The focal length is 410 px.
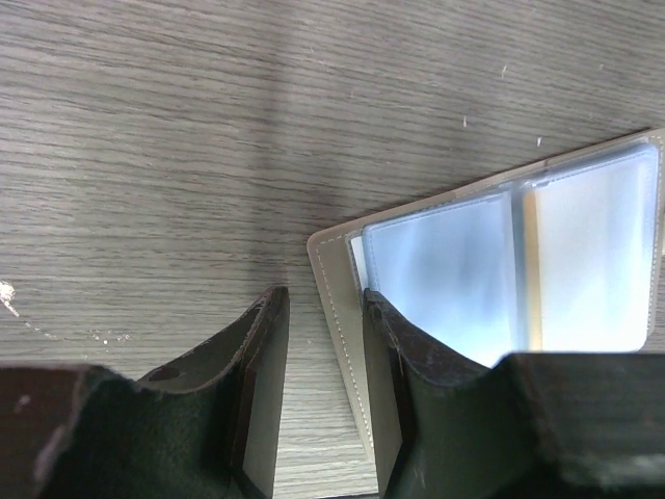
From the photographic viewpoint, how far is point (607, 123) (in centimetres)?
16.5

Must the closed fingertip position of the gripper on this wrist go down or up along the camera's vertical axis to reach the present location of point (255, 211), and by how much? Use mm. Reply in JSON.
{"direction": "up", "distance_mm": 32}

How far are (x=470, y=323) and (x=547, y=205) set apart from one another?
5.8 centimetres

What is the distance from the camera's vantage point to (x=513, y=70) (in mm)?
148

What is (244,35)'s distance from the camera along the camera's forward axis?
0.406 feet

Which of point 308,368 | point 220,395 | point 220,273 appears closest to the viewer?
point 220,395

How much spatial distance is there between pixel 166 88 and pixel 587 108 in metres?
0.156

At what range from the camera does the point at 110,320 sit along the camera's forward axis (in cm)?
13.9

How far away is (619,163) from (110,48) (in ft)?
0.627

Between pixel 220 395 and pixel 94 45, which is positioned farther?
pixel 94 45

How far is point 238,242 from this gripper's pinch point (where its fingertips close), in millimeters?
37

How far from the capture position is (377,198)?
0.150m

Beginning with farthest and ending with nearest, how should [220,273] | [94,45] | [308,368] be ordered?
[308,368]
[220,273]
[94,45]

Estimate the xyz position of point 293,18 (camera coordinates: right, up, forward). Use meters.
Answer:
(-0.012, 0.072, 0.125)

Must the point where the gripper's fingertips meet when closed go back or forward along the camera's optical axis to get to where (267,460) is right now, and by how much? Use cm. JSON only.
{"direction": "back", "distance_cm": 5.0}

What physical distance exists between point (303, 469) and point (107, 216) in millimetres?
133

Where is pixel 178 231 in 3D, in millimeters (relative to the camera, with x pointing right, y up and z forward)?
(-52, 7, 136)

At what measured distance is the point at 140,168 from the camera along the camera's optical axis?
5.02 inches

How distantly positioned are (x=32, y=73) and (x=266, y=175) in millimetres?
71

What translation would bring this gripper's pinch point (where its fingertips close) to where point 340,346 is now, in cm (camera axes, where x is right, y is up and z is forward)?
(0.6, -2.0, 1.6)

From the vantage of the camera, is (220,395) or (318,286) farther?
(318,286)

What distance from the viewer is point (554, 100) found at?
6.14 inches

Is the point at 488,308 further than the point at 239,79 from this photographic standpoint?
Yes

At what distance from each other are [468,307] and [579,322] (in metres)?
0.059

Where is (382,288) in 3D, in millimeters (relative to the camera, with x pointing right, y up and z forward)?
(19, -14, 160)

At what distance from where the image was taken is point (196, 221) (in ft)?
0.449

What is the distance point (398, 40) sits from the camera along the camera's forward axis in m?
0.135
